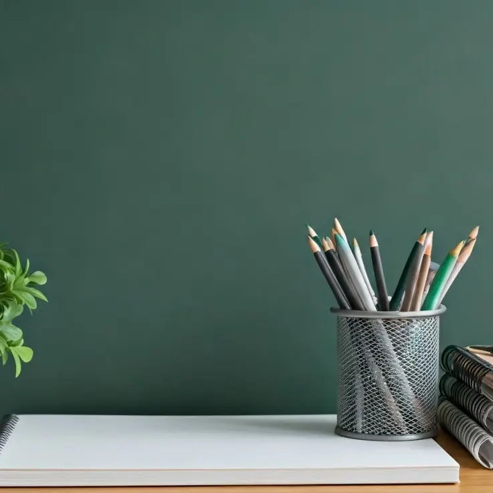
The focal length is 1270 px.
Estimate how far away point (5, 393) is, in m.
1.099
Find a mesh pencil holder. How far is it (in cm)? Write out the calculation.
Location: (388, 374)
Edge pixels: (386, 439), (388, 312)
Size in pixels = sqrt((388 - 386)^2 + (439 - 312)^2) = 127 px
Physical size: about 9.8 cm
Distance from the camera = focal length * physical size / size in pixels = 1270 * 9.8 / 127 = 98.0 cm
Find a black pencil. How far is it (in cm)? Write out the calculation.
Location: (408, 272)
Edge pixels: (392, 310), (426, 228)
Size in pixels = sqrt((426 - 392)^2 + (310 - 228)^2) = 89 px
Physical size: about 6.8 cm
Distance from the camera = focal length * physical size / size in pixels = 1270 * 6.8 / 89 = 97.0 cm
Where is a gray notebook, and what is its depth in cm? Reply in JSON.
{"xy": [199, 452], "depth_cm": 94.1}
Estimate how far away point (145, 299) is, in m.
1.103
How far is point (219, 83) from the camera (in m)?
1.094
